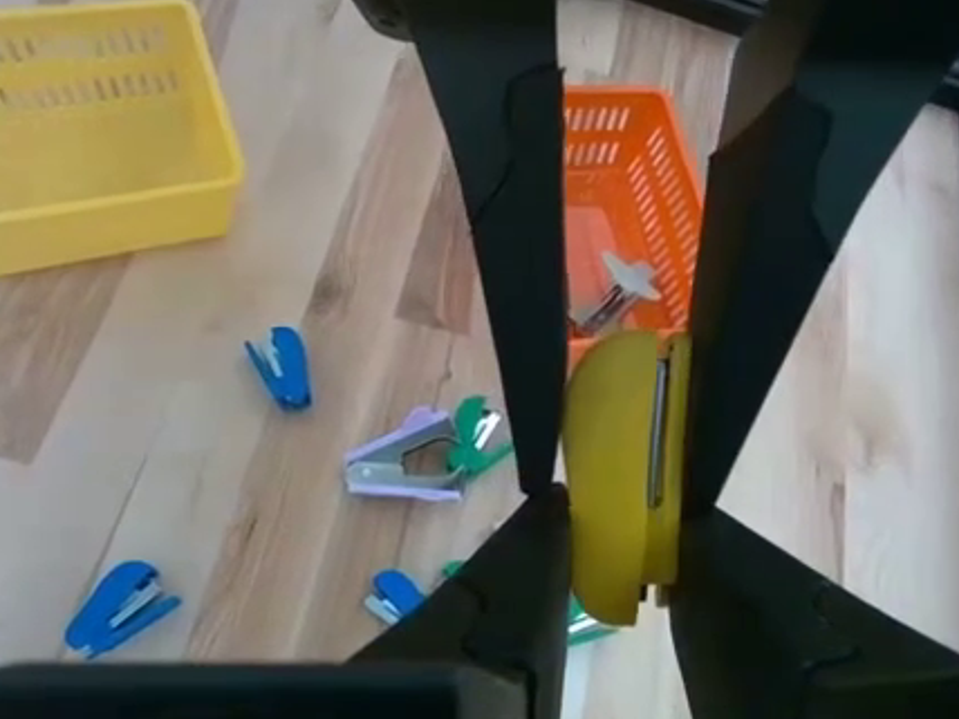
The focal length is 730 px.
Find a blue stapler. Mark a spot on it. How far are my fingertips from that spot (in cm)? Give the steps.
Where the fingertips would meet: at (620, 516), depth ≈ 10.9 cm
Blue stapler: at (276, 357), depth ≈ 34.4 cm
Forward = object depth - fingertip depth = 34.4 - 10.9 = 23.5 cm
Right of the fingertips ≈ -14.0 cm
Down from the fingertips ≈ -3.5 cm
Straight-line distance = √(forward² + right² + down²) = √(23.5² + (-14.0)² + (-3.5)²) = 27.6 cm
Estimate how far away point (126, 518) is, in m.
0.317
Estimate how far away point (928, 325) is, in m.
0.463
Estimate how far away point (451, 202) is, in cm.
41.5
